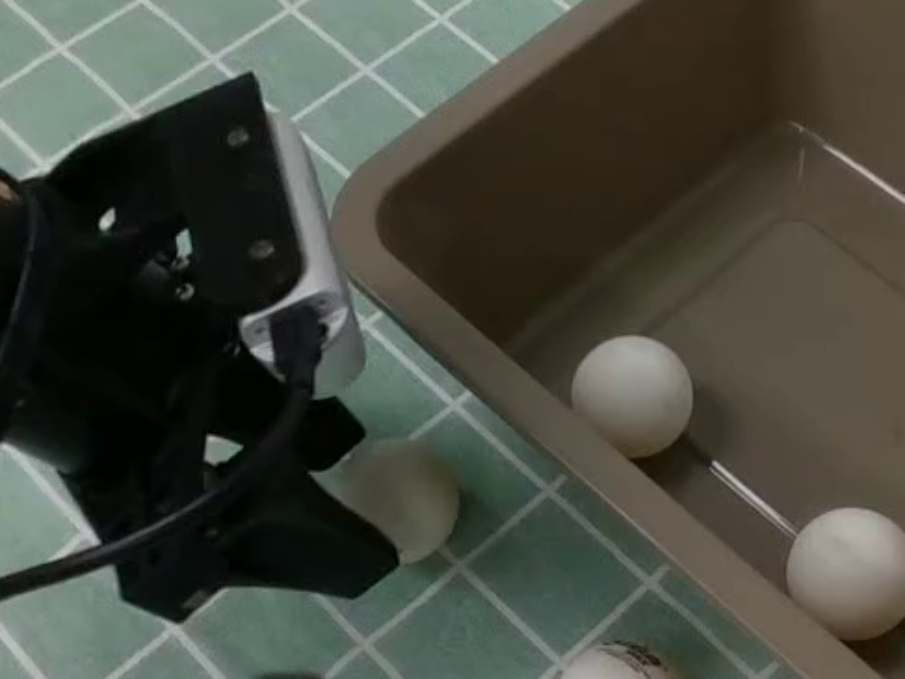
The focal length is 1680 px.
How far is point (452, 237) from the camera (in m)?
0.547
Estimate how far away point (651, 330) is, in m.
0.590
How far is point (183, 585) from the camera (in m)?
0.416
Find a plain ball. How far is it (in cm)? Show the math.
Pixel: (853, 570)
Edge pixels: (807, 525), (901, 618)
Apparent span = √((901 − 807)² + (618 − 525)²) = 132 px
True span ≈ 3.9 cm
Distance from the camera = focal length × true span / apparent span = 1680 × 3.9 / 132 = 49.6 cm
